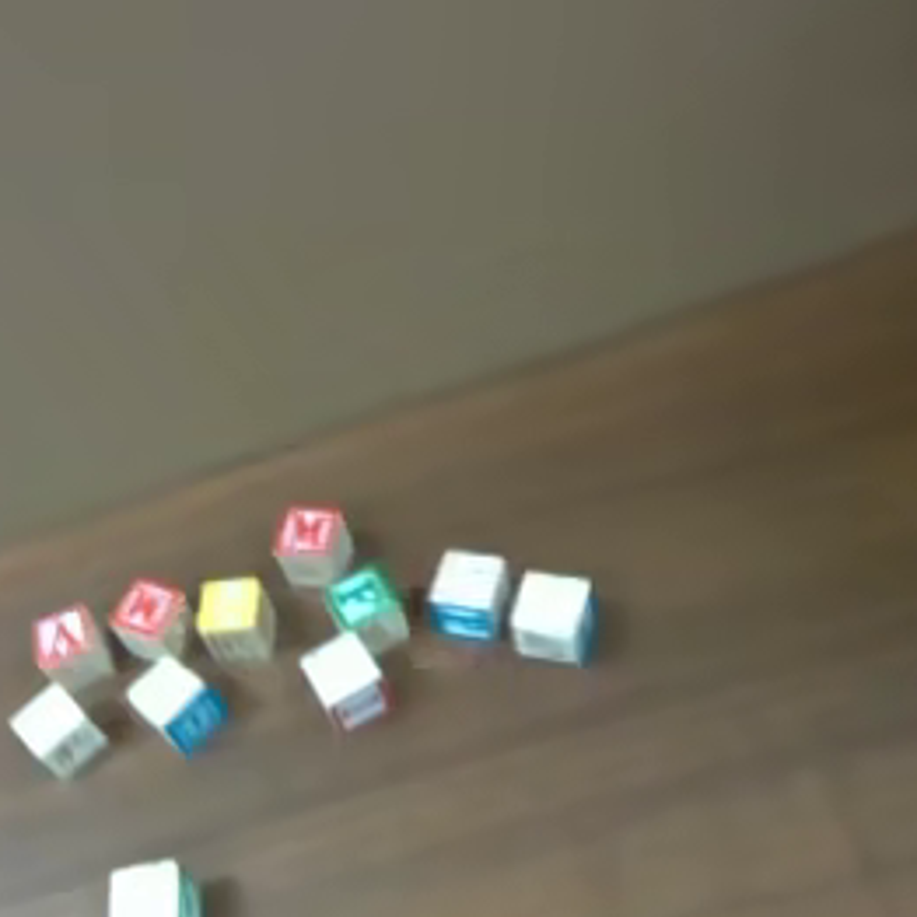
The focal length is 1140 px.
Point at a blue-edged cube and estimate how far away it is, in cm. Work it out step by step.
Location: (173, 698)
Edge pixels: (147, 672), (211, 736)
Apparent size = √((211 − 147)² + (736 − 672)²) = 91 px
Physical size ≈ 4.4 cm
Distance = focal length × physical size / apparent size = 1140 × 4.4 / 91 = 55.1 cm
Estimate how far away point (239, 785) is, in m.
0.55
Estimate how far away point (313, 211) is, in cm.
55.3
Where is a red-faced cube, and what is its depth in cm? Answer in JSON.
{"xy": [155, 610], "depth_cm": 58.3}
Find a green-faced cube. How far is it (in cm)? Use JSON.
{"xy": [365, 603], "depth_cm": 55.4}
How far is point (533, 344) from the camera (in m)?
0.66
